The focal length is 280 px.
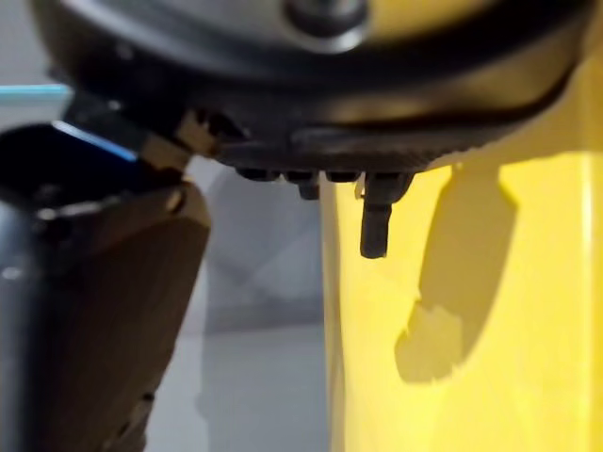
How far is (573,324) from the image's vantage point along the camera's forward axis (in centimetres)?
8.3

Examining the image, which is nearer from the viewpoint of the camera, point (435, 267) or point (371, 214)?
point (371, 214)

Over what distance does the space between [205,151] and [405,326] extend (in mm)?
167

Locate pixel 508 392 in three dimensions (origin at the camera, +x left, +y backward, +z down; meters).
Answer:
(-0.074, -0.105, 0.058)

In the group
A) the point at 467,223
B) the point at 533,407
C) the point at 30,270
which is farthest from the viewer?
the point at 467,223

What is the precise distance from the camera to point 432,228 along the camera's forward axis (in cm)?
14.5

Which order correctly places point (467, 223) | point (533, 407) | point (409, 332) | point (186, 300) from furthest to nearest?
point (409, 332), point (467, 223), point (533, 407), point (186, 300)

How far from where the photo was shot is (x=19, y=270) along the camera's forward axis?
0.041 meters

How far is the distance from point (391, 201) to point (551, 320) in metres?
0.062

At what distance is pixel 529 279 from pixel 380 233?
0.169 feet

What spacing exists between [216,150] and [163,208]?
0.018m

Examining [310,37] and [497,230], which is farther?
[497,230]

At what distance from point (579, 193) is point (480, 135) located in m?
0.047

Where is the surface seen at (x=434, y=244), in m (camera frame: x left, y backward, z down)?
(-0.065, -0.145, 0.005)

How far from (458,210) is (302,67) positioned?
4.20 inches

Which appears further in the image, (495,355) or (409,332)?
(409,332)

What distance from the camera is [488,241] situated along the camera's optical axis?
112mm

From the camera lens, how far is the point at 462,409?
0.425 ft

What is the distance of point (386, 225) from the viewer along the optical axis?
0.106 metres

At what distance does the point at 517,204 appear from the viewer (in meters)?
0.099

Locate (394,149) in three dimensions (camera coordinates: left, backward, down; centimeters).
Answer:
(-1.9, -6.3, -1.9)

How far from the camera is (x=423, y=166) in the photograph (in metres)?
0.073

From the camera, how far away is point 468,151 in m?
0.070
